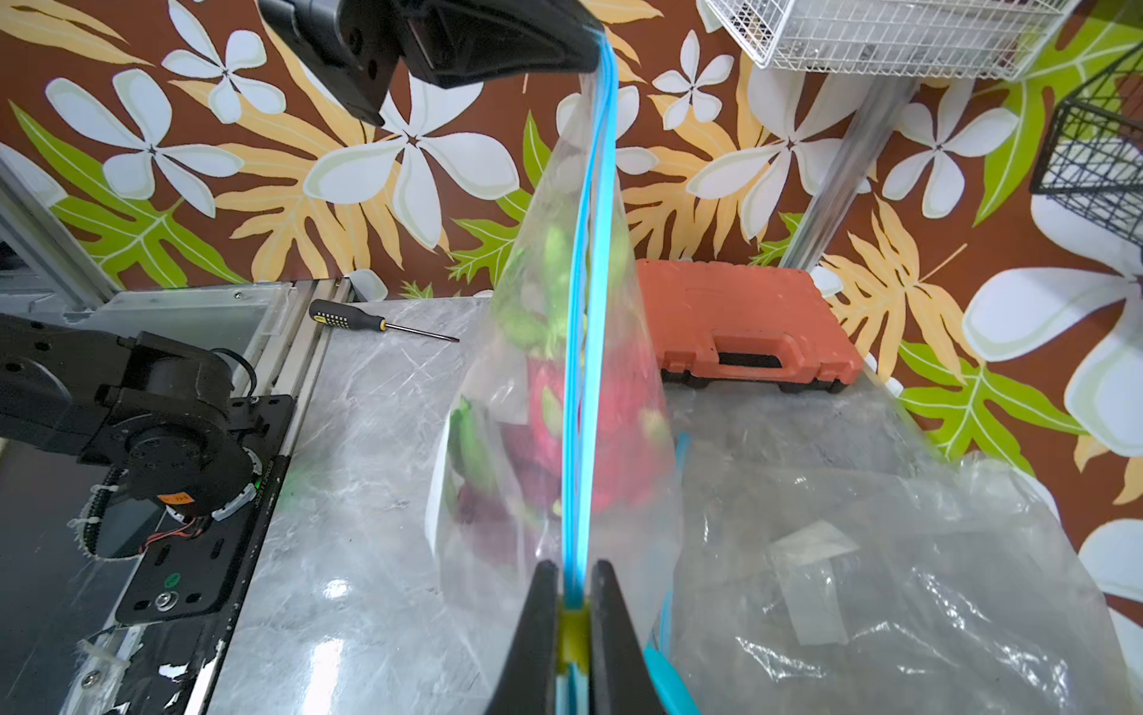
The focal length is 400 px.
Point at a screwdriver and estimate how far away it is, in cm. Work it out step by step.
Position in the image: (335, 314)
Endpoints: (308, 309), (458, 339)
Size in the image = √((458 − 308)² + (339 − 309)²) = 153 px
Actual size ≈ 19.2 cm
Distance = focal length × actual size / size in the image = 400 × 19.2 / 153 = 50.2 cm
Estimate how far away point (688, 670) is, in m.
0.32
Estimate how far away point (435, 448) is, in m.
0.43
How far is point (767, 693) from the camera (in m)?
0.31
